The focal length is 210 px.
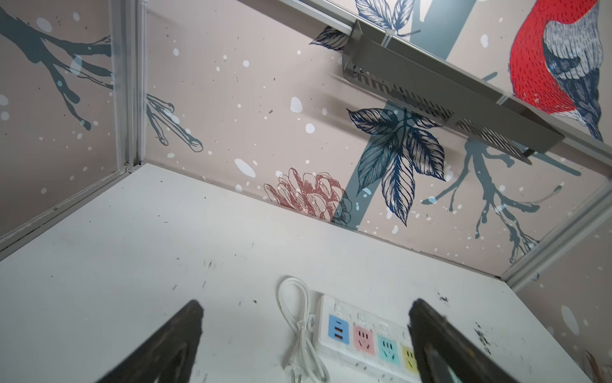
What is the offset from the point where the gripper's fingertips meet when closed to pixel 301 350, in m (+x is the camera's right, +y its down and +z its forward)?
(-0.004, 0.163, 0.207)

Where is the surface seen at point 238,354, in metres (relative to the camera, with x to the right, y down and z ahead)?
(-0.088, 0.208, 0.285)

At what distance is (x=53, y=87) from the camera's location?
0.342m

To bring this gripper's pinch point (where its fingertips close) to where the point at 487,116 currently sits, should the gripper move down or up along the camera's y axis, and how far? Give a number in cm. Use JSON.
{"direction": "up", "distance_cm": 15.9}

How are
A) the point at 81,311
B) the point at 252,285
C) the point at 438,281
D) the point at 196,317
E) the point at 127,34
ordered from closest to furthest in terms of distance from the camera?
the point at 196,317 < the point at 81,311 < the point at 252,285 < the point at 127,34 < the point at 438,281

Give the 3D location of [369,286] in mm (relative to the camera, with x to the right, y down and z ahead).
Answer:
(142, 203, 469)

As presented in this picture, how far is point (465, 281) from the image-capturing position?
62.1cm

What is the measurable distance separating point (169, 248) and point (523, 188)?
2.885ft

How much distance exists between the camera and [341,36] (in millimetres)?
450

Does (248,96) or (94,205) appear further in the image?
(248,96)

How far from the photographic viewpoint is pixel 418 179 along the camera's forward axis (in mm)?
597

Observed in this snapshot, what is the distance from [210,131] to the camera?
53.4cm

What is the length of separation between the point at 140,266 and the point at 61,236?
121 millimetres

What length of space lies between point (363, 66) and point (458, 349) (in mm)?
345

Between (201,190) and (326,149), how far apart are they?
32.2 centimetres

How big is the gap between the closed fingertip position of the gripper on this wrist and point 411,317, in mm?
48

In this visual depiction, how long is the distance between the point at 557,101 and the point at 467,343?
2.378 ft

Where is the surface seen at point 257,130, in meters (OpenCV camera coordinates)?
(-0.117, -0.130, 0.535)

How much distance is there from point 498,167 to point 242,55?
697 millimetres

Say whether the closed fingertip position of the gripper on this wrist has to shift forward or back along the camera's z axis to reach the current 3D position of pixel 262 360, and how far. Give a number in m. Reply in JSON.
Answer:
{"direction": "forward", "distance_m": 0.195}

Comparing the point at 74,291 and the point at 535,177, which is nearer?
the point at 74,291

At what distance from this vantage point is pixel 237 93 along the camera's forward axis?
1.630 ft

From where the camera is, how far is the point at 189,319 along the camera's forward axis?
0.086 m

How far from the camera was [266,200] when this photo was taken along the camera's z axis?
2.028 ft

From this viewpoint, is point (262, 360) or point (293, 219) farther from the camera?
point (293, 219)

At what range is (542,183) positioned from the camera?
589 millimetres

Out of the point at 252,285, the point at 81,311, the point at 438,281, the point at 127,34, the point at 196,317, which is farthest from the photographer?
the point at 438,281
